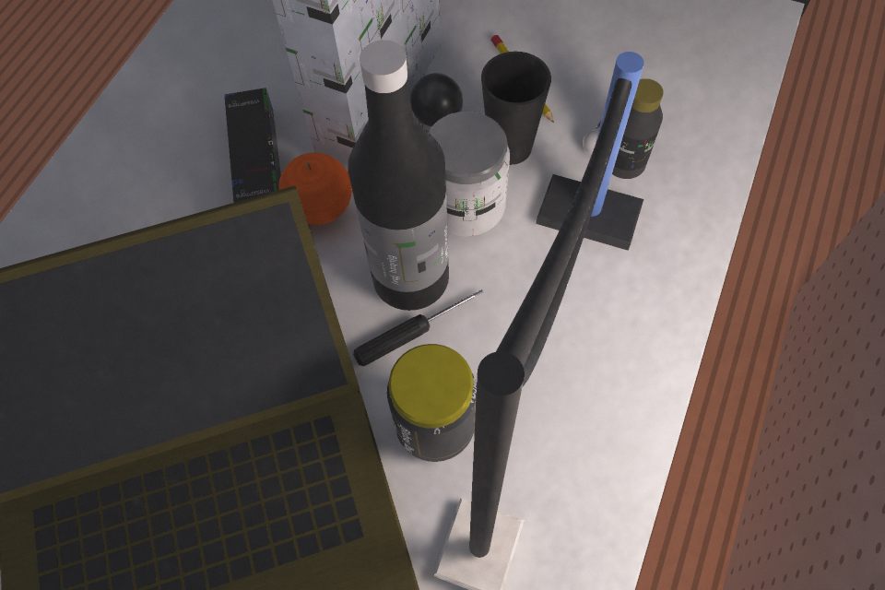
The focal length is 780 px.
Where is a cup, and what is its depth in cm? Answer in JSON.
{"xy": [516, 86], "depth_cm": 79.0}
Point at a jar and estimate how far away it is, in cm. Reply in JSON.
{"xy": [473, 171], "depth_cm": 69.6}
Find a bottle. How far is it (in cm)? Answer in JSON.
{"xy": [640, 130], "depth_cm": 74.5}
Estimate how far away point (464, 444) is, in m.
0.671
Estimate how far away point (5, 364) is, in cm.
61.2
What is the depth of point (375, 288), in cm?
75.3
